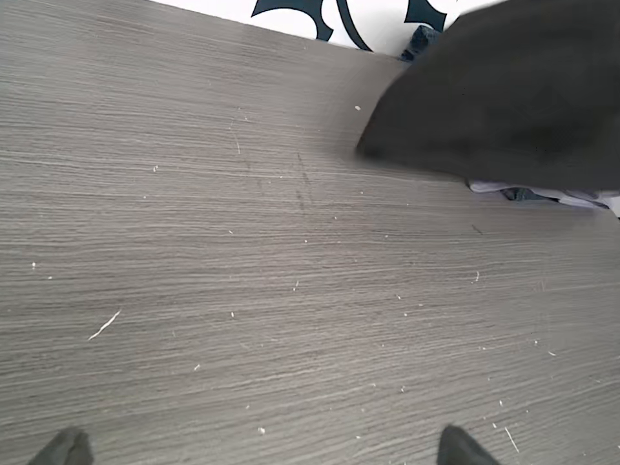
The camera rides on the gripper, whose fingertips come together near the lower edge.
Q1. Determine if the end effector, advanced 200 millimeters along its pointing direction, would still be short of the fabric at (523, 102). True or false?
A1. true

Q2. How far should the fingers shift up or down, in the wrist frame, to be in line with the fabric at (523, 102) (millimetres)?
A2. 10 up

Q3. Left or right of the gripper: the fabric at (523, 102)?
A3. right

